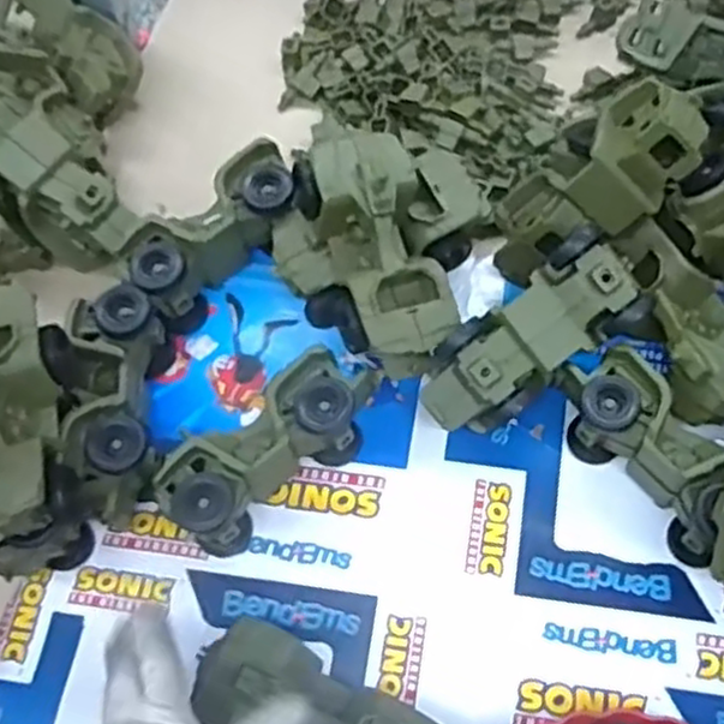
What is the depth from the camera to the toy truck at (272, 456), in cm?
65.4
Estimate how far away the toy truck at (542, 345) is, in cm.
64.9
